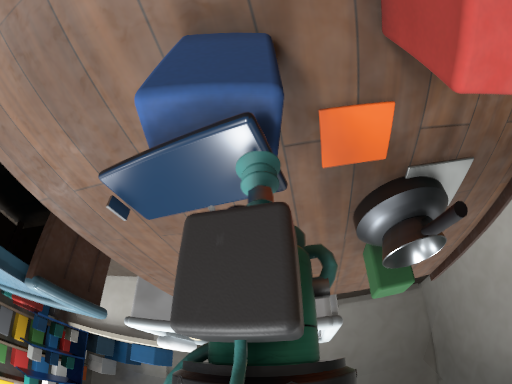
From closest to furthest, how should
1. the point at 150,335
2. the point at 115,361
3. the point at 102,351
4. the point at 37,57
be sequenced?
the point at 37,57 → the point at 150,335 → the point at 102,351 → the point at 115,361

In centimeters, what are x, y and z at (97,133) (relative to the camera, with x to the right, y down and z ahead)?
(-22.3, -8.2, 29.2)

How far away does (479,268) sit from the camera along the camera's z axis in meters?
2.107

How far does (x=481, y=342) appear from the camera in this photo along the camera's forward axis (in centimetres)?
179.8

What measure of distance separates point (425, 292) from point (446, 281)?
91.9 cm

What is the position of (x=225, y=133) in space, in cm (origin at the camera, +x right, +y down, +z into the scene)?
(-1.5, -2.8, 11.7)

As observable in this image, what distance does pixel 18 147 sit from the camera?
293 mm

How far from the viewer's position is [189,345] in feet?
7.331

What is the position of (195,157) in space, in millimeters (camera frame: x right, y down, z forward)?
(-33, -19, 131)

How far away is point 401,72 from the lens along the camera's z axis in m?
0.227

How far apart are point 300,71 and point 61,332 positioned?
4.628 meters

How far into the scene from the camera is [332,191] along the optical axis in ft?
1.296

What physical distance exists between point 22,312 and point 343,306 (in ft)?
18.584

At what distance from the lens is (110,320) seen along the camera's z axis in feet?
9.139

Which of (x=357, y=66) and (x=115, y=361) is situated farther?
(x=115, y=361)

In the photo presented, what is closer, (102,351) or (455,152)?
(455,152)

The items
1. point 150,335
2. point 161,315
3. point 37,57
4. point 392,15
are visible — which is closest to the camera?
point 392,15

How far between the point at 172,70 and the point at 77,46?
178mm

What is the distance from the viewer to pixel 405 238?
34.5cm

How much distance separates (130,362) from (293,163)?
5.251 metres

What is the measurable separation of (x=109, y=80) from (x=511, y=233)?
3.149 meters

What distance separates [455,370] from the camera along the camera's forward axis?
2220 millimetres
